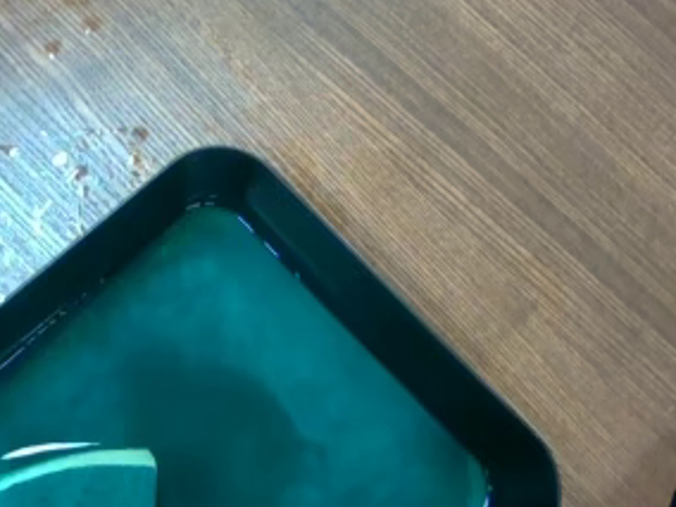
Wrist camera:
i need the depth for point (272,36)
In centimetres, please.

35.9

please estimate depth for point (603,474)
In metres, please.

0.332

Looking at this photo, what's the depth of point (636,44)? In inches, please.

16.3

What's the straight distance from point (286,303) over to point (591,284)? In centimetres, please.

14.4

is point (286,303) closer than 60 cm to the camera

yes

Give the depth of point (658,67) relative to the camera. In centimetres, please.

41.3

